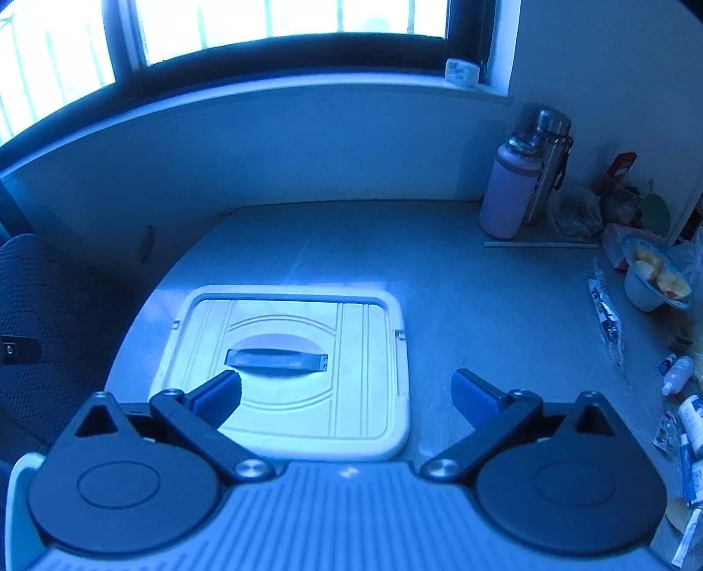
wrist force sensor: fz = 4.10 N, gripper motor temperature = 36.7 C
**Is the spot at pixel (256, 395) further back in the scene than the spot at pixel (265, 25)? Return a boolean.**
false

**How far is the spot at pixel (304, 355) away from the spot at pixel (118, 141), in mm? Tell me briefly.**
Somewhere around 586mm.

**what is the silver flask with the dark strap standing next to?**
a pinkish-purple bottle

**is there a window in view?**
yes, there's a window along the top of the photo.

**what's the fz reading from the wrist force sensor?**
4.10 N

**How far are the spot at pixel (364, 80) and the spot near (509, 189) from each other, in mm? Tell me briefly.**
That's roughly 307mm.

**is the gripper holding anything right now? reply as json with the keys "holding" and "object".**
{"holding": false, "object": null}

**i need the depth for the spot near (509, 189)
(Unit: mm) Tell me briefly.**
The camera is 486mm from the spot near (509, 189).

